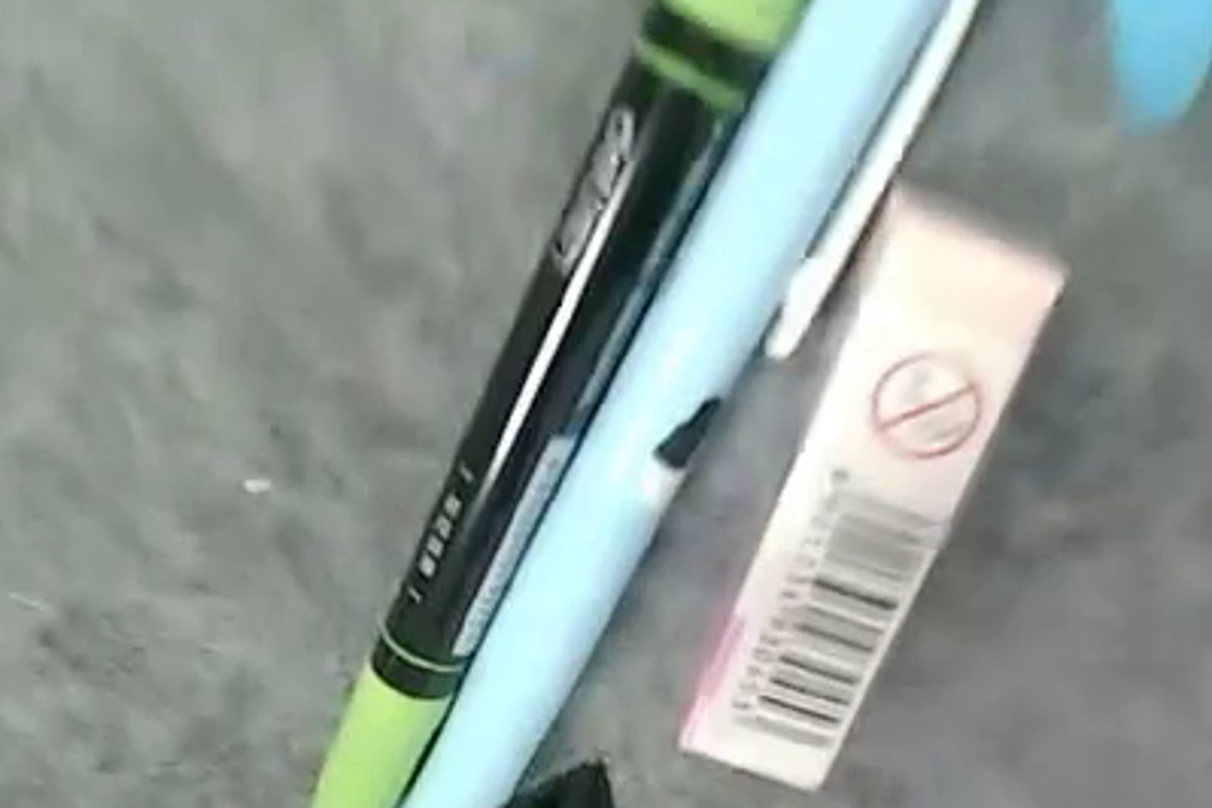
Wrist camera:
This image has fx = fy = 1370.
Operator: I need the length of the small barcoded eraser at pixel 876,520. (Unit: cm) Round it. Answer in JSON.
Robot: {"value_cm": 6}
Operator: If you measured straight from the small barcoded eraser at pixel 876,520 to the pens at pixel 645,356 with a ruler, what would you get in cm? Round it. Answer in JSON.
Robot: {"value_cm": 3}
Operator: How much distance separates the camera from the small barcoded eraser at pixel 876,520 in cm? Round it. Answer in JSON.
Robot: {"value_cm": 13}
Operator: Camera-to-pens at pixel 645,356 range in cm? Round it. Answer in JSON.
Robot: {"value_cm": 13}
